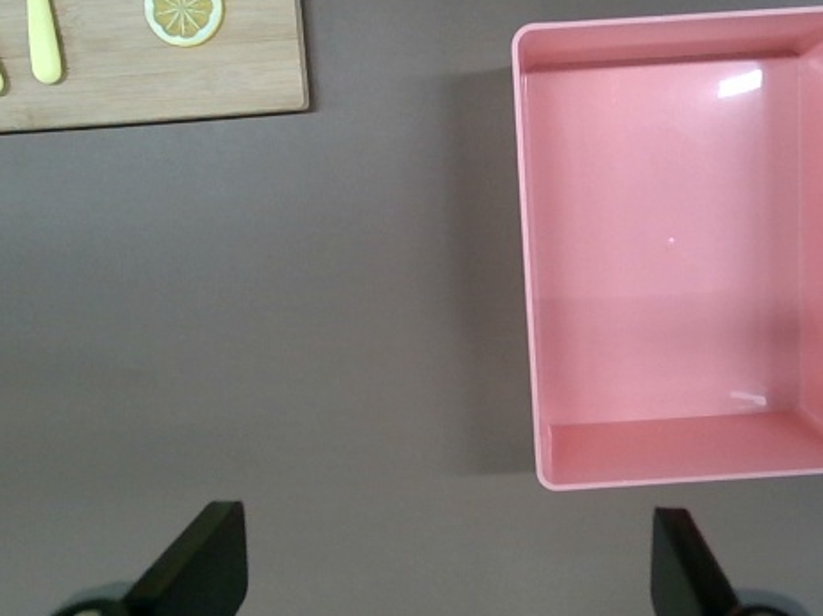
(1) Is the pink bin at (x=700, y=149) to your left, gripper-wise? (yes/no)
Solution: no
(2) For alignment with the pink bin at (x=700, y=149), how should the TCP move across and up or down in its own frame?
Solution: Go 0.174 m to the right and 0.110 m up.
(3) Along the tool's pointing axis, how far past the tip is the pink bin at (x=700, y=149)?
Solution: 0.400 m more.
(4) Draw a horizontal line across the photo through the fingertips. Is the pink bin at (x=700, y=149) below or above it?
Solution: The pink bin at (x=700, y=149) appears above the fingertips in the photo.
